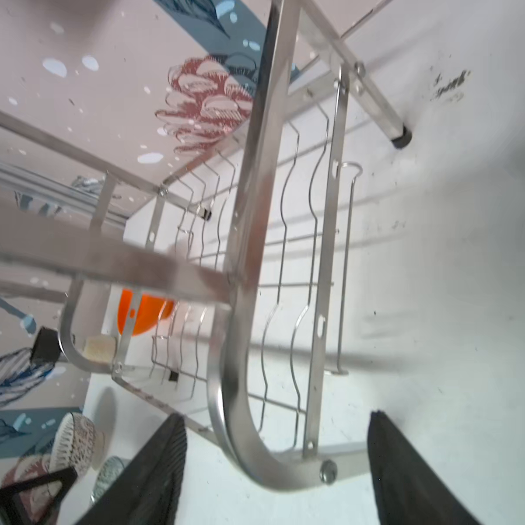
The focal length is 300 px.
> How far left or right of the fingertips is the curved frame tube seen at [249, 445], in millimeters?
Left: 10 mm
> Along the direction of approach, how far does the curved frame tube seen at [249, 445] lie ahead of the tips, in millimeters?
9 mm
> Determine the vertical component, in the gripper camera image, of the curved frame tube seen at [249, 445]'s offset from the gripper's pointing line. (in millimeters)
Down: 23 mm
